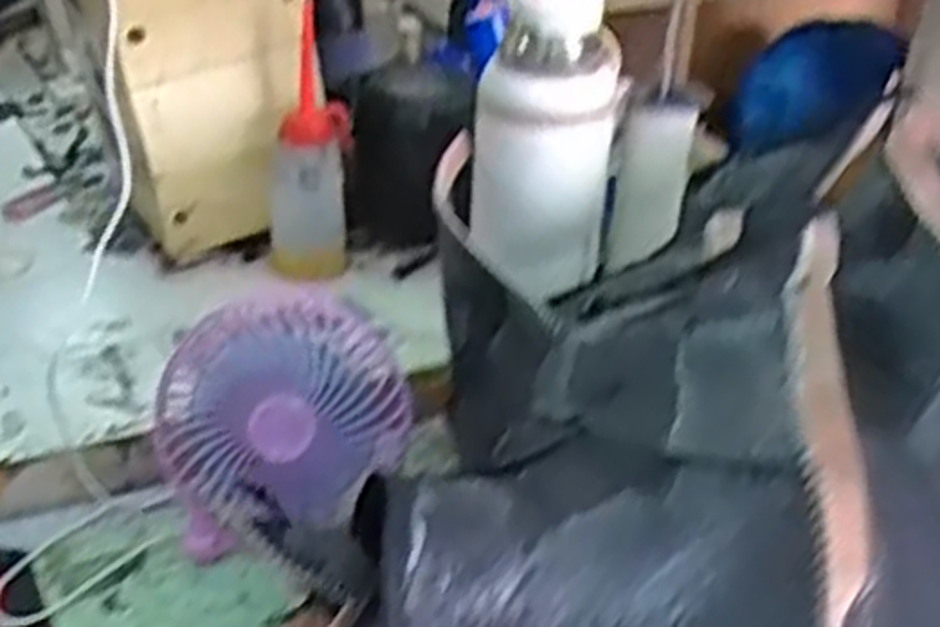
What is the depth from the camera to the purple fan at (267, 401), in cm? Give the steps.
Edge pixels: (283, 292), (283, 547)
Real size parallel to the image plane ≈ 13.8 cm
Size in pixels = 547 - 292 = 255 px
Focal length ≈ 1290 px
Distance = focal length · real size / size in pixels = 1290 · 13.8 / 255 = 69.8 cm
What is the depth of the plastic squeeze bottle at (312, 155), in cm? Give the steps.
Edge pixels: (309, 0), (307, 281)
Real size parallel to the image plane ≈ 19.8 cm
Size in pixels = √((309 - 307)² + (281 - 0)²) = 281 px
Distance = focal length · real size / size in pixels = 1290 · 19.8 / 281 = 90.9 cm
